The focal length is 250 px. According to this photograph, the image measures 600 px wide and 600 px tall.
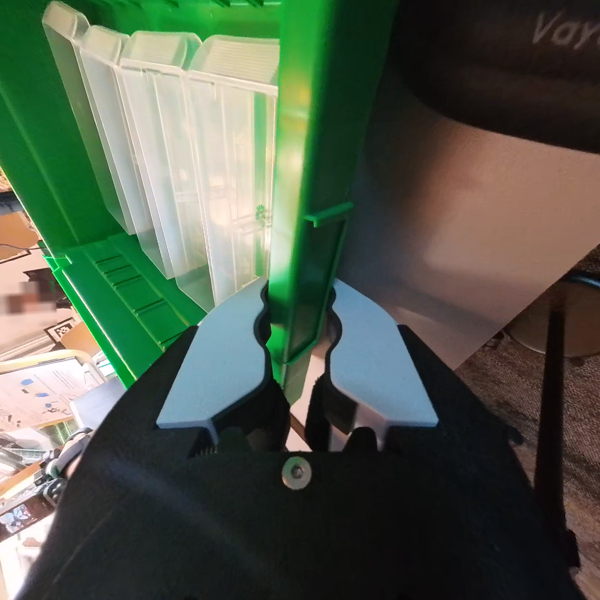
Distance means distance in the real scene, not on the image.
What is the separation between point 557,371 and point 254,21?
741 millimetres

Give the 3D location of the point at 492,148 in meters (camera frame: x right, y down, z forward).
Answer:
(0.059, -0.046, 0.077)

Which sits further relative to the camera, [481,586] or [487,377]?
[487,377]

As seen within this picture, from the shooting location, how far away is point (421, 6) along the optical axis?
0.07 m

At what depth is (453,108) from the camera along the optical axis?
0.240 ft

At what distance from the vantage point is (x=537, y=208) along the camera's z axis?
0.249 ft

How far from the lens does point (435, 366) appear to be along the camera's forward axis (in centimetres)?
7.7

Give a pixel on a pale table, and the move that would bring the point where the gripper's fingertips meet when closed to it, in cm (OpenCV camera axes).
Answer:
(461, 233), offset (6.0, -1.5, -5.1)

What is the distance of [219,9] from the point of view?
0.372 ft

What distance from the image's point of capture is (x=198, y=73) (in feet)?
0.36

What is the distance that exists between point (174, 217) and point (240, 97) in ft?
0.37

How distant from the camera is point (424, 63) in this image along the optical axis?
0.07m

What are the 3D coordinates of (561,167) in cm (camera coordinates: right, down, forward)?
(7.2, -3.6, 6.9)

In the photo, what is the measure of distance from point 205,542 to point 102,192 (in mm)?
328

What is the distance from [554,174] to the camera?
0.231 feet

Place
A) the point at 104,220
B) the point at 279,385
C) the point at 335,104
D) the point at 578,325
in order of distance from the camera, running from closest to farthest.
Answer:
1. the point at 335,104
2. the point at 279,385
3. the point at 104,220
4. the point at 578,325

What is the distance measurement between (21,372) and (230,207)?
84.1 cm

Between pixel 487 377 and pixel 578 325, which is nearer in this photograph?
pixel 578 325
